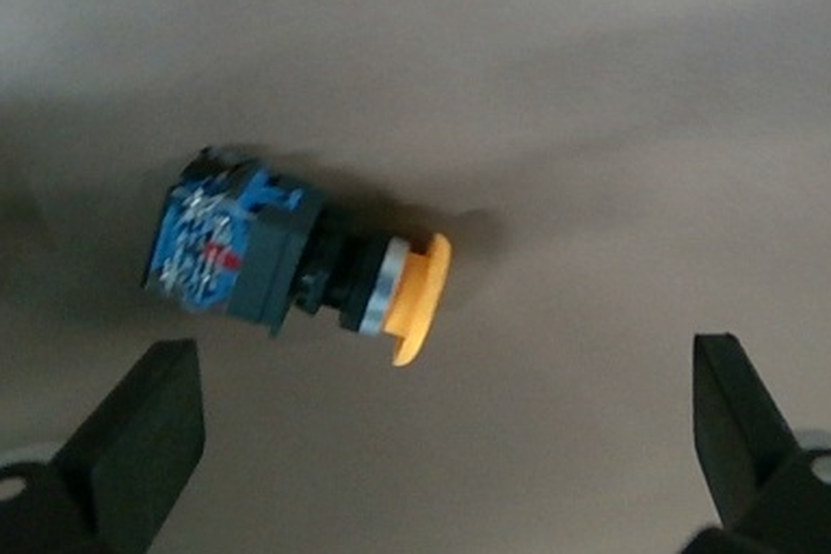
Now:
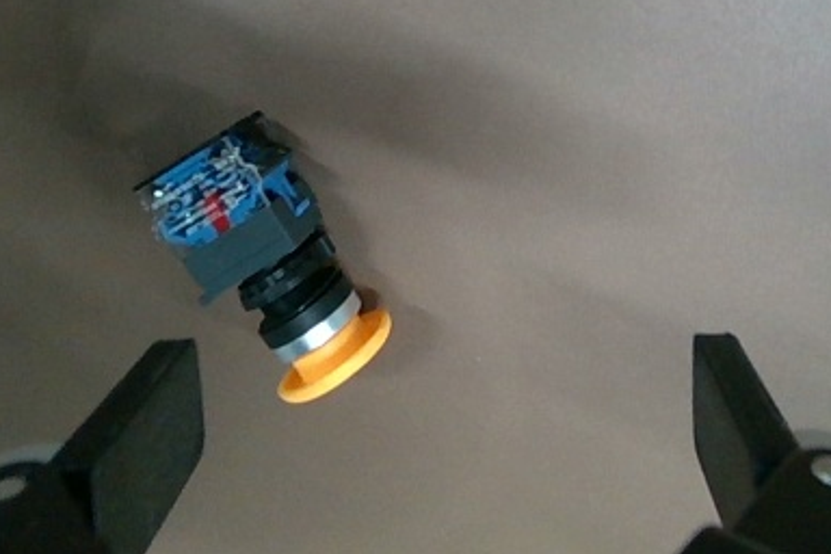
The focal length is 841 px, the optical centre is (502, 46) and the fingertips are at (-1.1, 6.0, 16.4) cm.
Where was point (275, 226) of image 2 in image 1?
[272, 232]
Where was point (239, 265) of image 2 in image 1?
[273, 284]
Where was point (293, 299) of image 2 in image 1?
[342, 281]
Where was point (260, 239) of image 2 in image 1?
[271, 251]
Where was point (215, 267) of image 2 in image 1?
[255, 300]
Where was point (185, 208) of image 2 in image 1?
[193, 271]
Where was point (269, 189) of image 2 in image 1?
[250, 205]
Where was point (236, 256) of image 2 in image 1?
[264, 279]
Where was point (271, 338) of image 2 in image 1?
[351, 323]
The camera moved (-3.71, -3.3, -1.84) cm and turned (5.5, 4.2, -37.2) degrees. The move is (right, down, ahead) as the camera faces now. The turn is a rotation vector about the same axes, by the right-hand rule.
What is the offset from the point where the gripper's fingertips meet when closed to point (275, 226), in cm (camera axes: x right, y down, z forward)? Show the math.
Same point in image 1: (272, 232)
Lens distortion: small
With the camera's turn undone = (272, 232) rotated by (-5.5, -4.2, 37.2) degrees = (109, 112)
Disparity in x = 109 - 275 = -166 px
Pixels from centre = 109 - 502 = -393 px
Depth = (focal length * move right - pixels from centre * move ahead) / disparity = (841 * (-3.71) - (-393) * (-1.84)) / (-166) = (-3120.11 - 723.12) / (-166) = -3843.23 / (-166) = 23.2 cm
Right of the camera = (x - centre x) * depth / focal length = (275 - 502) * 23.2 / 841 = -6.3 cm
Down from the camera = (y - centre y) * depth / focal length = (226 - 46) * 23.2 / 841 = 5.0 cm
From the fingertips = (right, down, depth) - fingertips = (-6.3, 5.0, 23.2) - (-1.1, 6.0, 16.4) = (-5.2, -1.0, 6.8) cm
Between the fingers? no
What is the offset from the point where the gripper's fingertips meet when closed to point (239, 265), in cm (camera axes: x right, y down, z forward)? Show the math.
Same point in image 1: (273, 284)
Lens distortion: small
With the camera's turn undone = (273, 284) rotated by (-5.5, -4.2, 37.2) degrees = (74, 157)
Disparity in x = 74 - 239 = -165 px
Pixels from centre = 74 - 502 = -428 px
Depth = (focal length * move right - pixels from centre * move ahead) / disparity = (841 * (-3.71) - (-428) * (-1.84)) / (-165) = (-3120.11 - 787.52) / (-165) = -3907.63 / (-165) = 23.7 cm
Right of the camera = (x - centre x) * depth / focal length = (239 - 502) * 23.7 / 841 = -7.4 cm
Down from the camera = (y - centre y) * depth / focal length = (265 - 46) * 23.7 / 841 = 6.2 cm
From the fingertips = (right, down, depth) - fingertips = (-7.4, 6.2, 23.7) - (-1.1, 6.0, 16.4) = (-6.3, 0.2, 7.3) cm
Between the fingers? no
